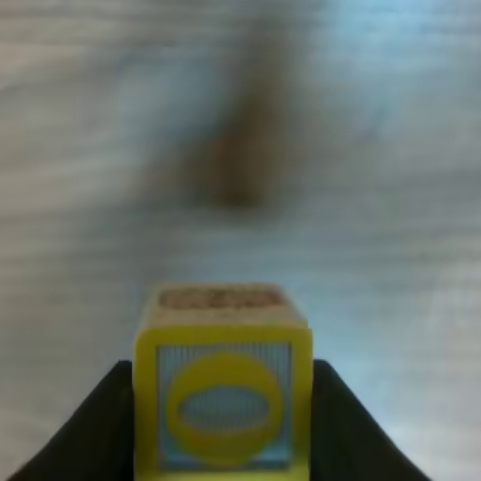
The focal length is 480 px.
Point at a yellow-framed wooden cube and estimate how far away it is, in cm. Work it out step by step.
Position in the image: (222, 362)
Edges: (134, 382), (311, 382)
Apparent size = 311 − 134 = 177 px
Actual size ≈ 3.0 cm
Distance = focal length × actual size / apparent size = 480 × 3.0 / 177 = 8.1 cm
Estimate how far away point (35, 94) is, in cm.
13.2
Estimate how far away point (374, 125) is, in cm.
12.4
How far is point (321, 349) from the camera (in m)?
0.145
